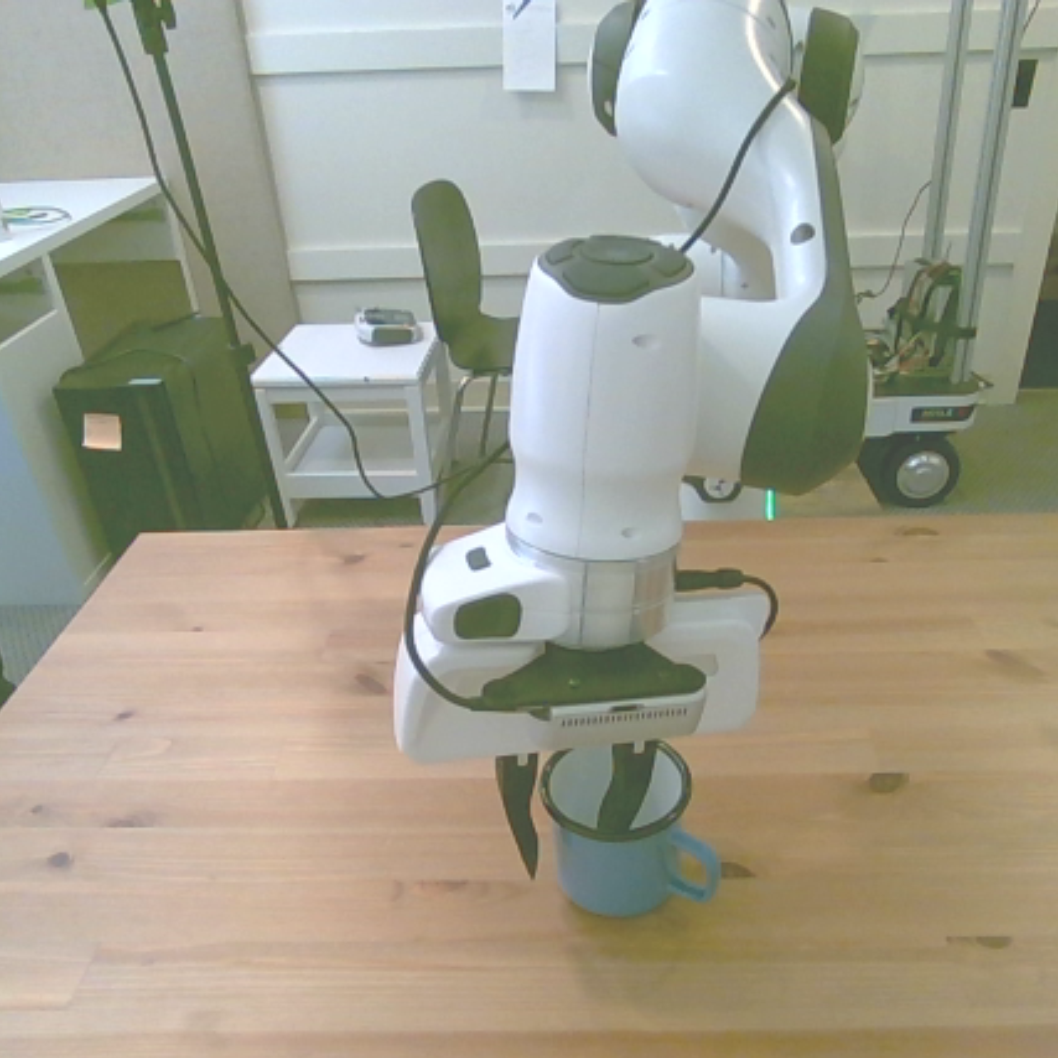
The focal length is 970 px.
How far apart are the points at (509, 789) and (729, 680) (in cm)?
13.5
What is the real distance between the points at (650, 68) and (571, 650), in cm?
37.0
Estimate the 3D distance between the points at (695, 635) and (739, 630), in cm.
2.5
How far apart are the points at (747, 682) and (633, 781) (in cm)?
8.8
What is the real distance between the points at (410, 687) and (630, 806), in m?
0.16
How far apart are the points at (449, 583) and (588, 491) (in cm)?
8.2
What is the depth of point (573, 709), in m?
0.52
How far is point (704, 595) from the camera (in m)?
0.52
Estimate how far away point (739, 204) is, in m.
0.61
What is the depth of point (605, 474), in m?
0.43
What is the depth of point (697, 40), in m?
0.59
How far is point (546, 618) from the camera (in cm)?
46.3
